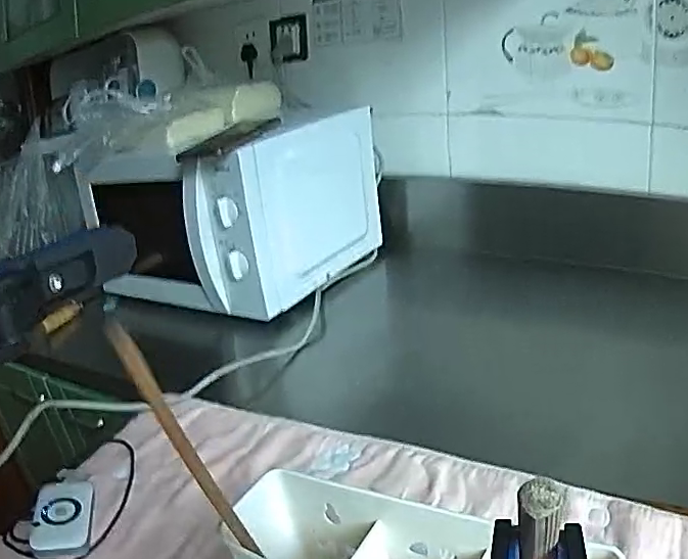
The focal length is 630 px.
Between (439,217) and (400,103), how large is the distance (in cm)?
20.9

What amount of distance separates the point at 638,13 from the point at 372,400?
648mm

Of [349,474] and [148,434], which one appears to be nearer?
[349,474]

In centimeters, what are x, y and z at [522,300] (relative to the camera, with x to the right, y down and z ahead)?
(24.7, 2.8, 84.7)

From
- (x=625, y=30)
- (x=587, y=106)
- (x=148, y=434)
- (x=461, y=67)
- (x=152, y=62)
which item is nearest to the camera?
(x=148, y=434)

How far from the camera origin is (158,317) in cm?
99.7

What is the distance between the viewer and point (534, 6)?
0.863 meters

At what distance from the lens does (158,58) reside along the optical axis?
45.44 inches

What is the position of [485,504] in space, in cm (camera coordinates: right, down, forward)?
(11.0, 18.1, 47.5)

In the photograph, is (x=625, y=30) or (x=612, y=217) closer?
(x=625, y=30)

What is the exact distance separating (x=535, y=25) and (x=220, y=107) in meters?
0.506

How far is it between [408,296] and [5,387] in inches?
32.80

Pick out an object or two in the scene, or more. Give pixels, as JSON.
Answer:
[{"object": "wooden utensil", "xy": [184, 446]}]

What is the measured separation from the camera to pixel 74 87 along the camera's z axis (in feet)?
4.065

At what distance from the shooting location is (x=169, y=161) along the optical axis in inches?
34.96

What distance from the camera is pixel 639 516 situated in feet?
1.375

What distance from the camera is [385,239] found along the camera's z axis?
1.140 m

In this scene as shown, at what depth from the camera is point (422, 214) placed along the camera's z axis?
1.089 meters
